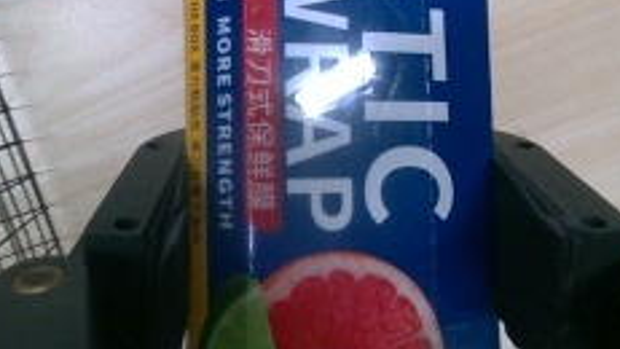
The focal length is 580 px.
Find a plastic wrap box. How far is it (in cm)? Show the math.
Position in the image: (342, 84)
Endpoints: (190, 137), (491, 135)
Size in the image = √((491 − 190)² + (137 − 135)²) = 301 px
Actual size ≈ 4.4 cm
Depth = focal length × actual size ÷ size in the image = 580 × 4.4 ÷ 301 = 8.5 cm
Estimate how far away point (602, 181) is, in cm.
25.2
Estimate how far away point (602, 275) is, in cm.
6.7
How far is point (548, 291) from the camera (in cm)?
7.0
